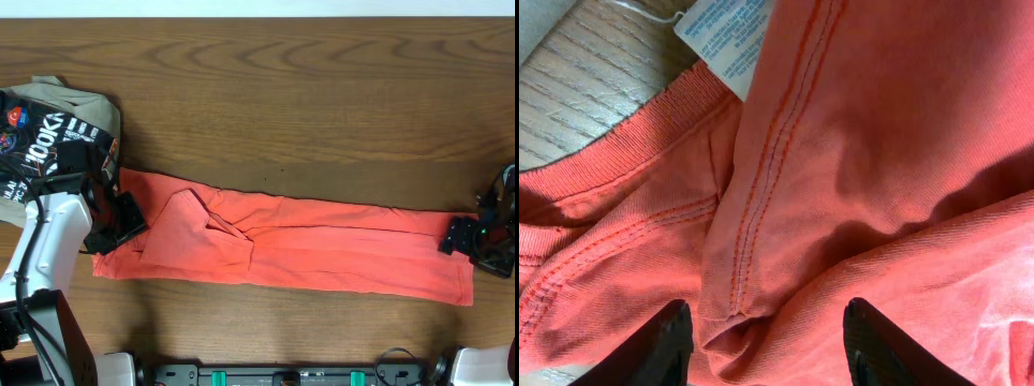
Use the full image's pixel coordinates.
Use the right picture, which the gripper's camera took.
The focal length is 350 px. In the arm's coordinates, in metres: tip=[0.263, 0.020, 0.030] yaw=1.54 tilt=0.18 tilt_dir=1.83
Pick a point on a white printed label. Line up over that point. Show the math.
White printed label: at (724, 38)
Going straight down, the gripper lands at: (751, 254)
Error right in the image ~ -0.007 m
Error up in the image ~ 0.070 m
Image right, in the arm's axes = (cos(yaw), sin(yaw)) = (cos(1.54), sin(1.54)) = (0.031, 1.000)
Image up, in the arm's axes = (-sin(yaw), cos(yaw)) = (-1.000, 0.031)
Move = error right * image right + error up * image up = -0.007 * (0.031, 1.000) + 0.070 * (-1.000, 0.031) = (-0.070, -0.005) m
New position = tip + move = (0.263, 0.020) + (-0.070, -0.005) = (0.193, 0.015) m
Distance to move = sqrt((-0.070)**2 + (-0.005)**2) = 0.070 m
Lined up to begin with (within 0.02 m)? 0.070 >= 0.02, so no
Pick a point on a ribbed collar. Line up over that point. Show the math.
Ribbed collar: at (584, 173)
Going straight down, the gripper lands at: (751, 254)
Error right in the image ~ -0.055 m
Error up in the image ~ 0.027 m
Image right, in the arm's axes = (cos(yaw), sin(yaw)) = (cos(1.54), sin(1.54)) = (0.031, 1.000)
Image up, in the arm's axes = (-sin(yaw), cos(yaw)) = (-1.000, 0.031)
Move = error right * image right + error up * image up = -0.055 * (0.031, 1.000) + 0.027 * (-1.000, 0.031) = (-0.029, -0.054) m
New position = tip + move = (0.263, 0.020) + (-0.029, -0.054) = (0.234, -0.034) m
Distance to move = sqrt((-0.029)**2 + (-0.054)**2) = 0.061 m
Lined up to begin with (within 0.02 m)? 0.061 >= 0.02, so no
